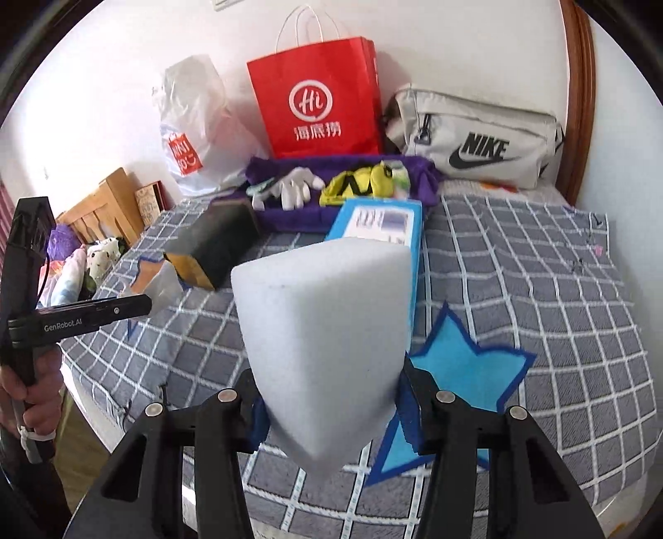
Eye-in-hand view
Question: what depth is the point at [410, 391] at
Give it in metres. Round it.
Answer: Approx. 0.09 metres

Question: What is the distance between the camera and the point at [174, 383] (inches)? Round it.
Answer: Approx. 8 inches

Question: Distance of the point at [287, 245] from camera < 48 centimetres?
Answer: Yes

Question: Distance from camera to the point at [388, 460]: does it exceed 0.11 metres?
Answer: Yes

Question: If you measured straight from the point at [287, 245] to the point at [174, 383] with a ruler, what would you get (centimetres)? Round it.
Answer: Approx. 22 centimetres

